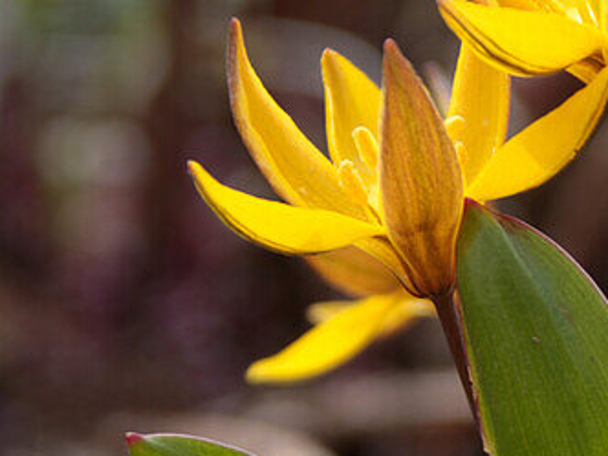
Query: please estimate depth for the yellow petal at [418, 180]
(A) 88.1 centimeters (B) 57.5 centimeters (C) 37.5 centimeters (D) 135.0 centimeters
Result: (C)
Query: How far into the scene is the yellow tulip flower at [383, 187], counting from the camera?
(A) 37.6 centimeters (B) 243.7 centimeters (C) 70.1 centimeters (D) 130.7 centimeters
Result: (A)
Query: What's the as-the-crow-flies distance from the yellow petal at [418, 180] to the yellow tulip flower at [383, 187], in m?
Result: 0.005 meters
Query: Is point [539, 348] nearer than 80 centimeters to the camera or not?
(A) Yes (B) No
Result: (A)
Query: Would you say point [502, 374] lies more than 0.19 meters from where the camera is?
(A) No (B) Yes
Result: (B)
